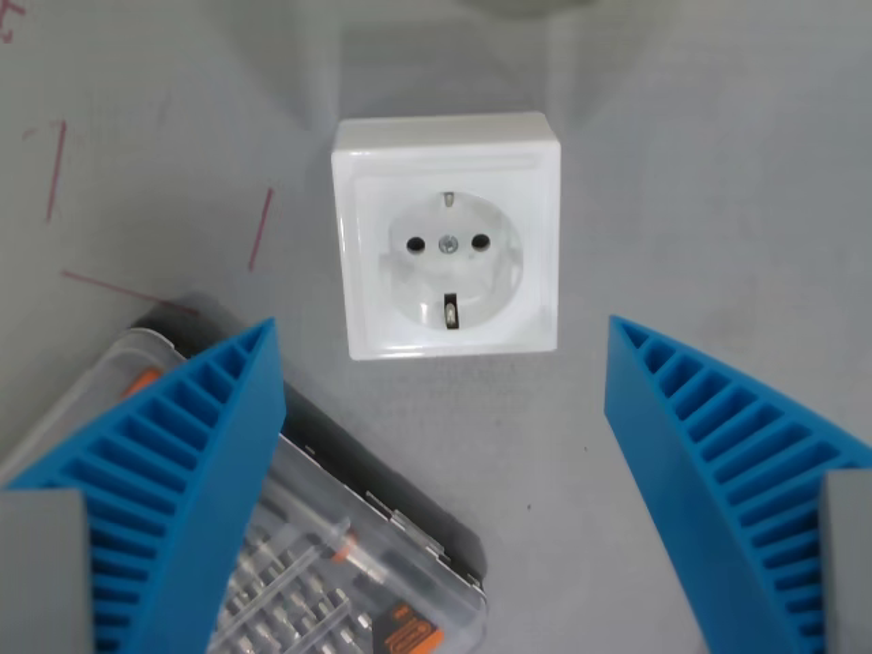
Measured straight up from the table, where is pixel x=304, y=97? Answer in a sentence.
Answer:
It's 0 millimetres up.
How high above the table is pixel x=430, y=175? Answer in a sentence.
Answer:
Its height is 48 millimetres.
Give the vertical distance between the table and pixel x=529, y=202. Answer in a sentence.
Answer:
It's 48 millimetres up.
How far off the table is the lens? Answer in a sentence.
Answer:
It's 262 millimetres up.
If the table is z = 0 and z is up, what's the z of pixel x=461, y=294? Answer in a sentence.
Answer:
Its height is 34 millimetres.
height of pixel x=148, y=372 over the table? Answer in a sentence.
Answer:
It's 17 millimetres up.
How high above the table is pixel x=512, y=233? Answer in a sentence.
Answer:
It's 45 millimetres up.
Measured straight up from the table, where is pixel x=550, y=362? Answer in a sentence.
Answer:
Its height is 0 millimetres.
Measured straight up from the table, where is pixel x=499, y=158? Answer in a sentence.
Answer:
It's 47 millimetres up.
